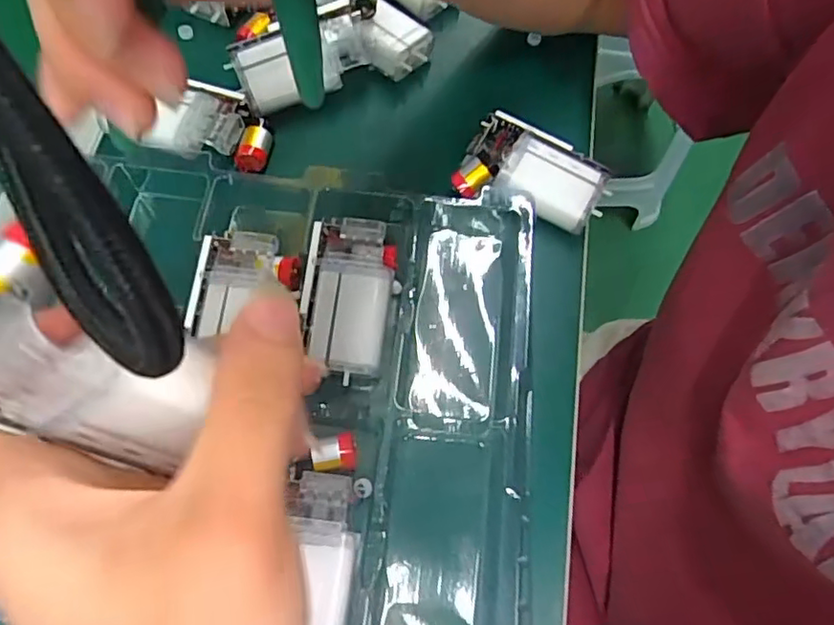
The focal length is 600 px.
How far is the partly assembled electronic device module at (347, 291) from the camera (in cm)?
30.6
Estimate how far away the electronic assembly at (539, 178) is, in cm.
33.7
